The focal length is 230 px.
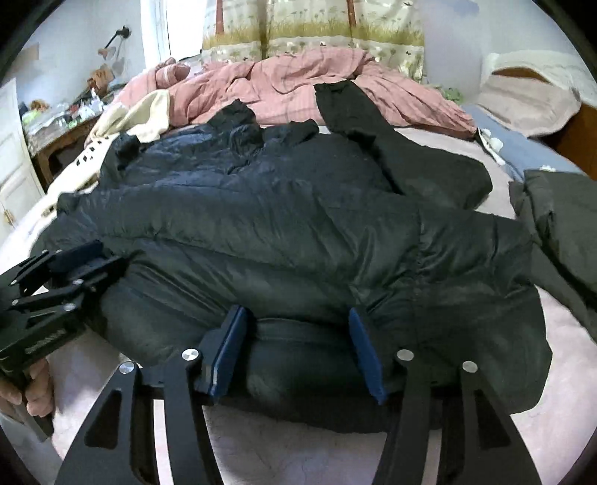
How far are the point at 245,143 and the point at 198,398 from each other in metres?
0.367

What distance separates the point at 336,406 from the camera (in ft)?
0.281

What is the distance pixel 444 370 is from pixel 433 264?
2.88 inches

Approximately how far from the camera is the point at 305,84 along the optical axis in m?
0.527

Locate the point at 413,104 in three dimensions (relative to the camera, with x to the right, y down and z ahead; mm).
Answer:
(281, -358, 418)

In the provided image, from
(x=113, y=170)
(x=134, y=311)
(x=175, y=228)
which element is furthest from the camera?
(x=113, y=170)

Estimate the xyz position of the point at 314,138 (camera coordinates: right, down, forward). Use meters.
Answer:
(0.027, -0.184, 0.342)

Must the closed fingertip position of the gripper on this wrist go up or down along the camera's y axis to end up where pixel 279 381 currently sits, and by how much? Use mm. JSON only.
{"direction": "down", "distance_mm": 19}

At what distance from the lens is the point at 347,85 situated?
0.451m

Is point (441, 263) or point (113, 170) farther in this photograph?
point (113, 170)

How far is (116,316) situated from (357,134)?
0.361 metres

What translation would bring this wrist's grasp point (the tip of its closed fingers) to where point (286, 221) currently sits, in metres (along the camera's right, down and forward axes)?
(-0.008, -0.054, 0.002)

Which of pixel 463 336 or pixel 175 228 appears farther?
pixel 175 228

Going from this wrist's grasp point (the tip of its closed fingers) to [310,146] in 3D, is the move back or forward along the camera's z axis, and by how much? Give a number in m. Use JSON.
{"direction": "forward", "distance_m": 0.192}

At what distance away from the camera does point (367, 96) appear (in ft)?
1.420

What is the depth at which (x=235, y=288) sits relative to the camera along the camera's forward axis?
4.67 inches

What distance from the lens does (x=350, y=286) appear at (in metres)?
0.122

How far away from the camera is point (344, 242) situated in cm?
12.5

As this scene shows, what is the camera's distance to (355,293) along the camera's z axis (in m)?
0.121

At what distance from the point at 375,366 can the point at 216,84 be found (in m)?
0.839

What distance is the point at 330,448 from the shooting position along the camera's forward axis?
8.7 cm

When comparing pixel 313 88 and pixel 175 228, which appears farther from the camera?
pixel 313 88

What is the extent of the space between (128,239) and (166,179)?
15.0cm

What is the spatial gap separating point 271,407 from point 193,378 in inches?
1.66

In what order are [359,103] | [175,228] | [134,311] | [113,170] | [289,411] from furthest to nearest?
[359,103] → [113,170] → [175,228] → [134,311] → [289,411]

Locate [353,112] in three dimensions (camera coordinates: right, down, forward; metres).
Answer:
(0.120, -0.299, 0.418)

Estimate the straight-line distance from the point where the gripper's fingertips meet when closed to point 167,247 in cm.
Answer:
9.5
